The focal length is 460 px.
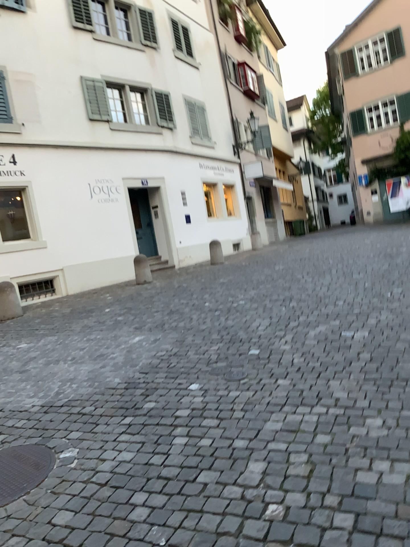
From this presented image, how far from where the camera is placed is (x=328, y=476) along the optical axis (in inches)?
87.1

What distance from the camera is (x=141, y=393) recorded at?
3.66 meters

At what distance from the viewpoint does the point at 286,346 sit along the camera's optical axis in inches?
158

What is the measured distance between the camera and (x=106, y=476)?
8.40ft

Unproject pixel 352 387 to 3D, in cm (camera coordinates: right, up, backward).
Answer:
(101, -81, -311)

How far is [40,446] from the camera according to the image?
307cm

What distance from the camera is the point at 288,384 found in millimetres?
3326

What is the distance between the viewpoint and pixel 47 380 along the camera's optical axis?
14.1 ft

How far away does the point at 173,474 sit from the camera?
2463mm

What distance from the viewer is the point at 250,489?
222cm

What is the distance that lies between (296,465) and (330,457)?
0.19 meters

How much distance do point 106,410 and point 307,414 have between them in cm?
151

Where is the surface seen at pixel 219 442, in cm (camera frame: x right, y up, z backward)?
(9, -103, -269)

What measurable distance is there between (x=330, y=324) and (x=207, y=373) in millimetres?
1283

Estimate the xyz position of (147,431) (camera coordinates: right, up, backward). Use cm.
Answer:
(-37, -107, -299)

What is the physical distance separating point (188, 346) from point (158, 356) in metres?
0.33
